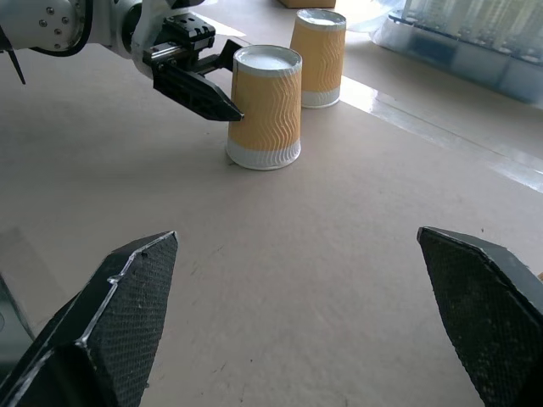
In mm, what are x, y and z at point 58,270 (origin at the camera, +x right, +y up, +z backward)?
(-136, -43, -212)

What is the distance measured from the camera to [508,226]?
26.1 centimetres

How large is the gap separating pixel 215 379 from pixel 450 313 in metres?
0.132

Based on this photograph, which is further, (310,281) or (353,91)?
(353,91)

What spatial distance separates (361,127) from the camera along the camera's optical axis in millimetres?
356

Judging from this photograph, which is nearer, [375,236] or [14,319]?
[14,319]

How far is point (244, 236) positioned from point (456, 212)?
175mm

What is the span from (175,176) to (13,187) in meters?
0.127

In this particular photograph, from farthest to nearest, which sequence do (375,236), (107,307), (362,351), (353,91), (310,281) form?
(353,91) → (375,236) → (310,281) → (362,351) → (107,307)

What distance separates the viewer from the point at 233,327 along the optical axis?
7.61 inches

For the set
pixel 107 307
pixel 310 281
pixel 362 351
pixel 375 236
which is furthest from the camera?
pixel 375 236

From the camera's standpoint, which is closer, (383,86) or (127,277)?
(127,277)

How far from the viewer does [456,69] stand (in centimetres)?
46.6

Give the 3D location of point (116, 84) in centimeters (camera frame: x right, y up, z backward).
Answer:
(-17.9, 14.3, -38.8)

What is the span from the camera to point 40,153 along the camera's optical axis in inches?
11.57

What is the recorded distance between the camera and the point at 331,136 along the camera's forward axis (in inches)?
13.39

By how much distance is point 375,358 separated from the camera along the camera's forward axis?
0.185 metres

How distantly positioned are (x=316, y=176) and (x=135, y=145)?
6.71 inches

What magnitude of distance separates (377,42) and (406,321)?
0.473 metres

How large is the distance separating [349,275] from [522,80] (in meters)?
0.392

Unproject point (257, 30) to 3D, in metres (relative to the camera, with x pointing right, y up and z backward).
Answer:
(-0.017, 0.283, -0.531)

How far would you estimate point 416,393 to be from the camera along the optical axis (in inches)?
6.80

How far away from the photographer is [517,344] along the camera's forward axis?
62 mm
